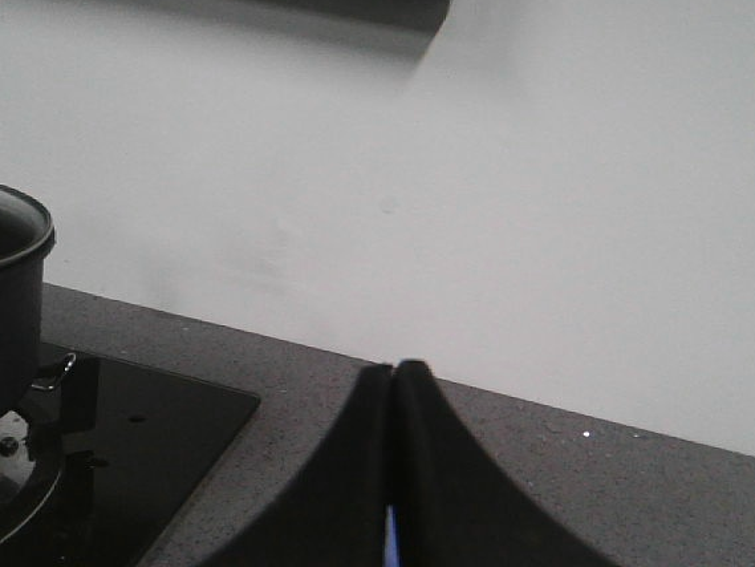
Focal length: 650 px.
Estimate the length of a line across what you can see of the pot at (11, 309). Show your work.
Actual span ~ 12.1 cm
Edge pixels: (11, 189), (11, 408)
Apparent span = 408 - 189 = 219 px
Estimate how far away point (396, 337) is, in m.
0.583
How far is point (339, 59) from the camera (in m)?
0.523
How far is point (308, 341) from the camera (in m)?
0.595
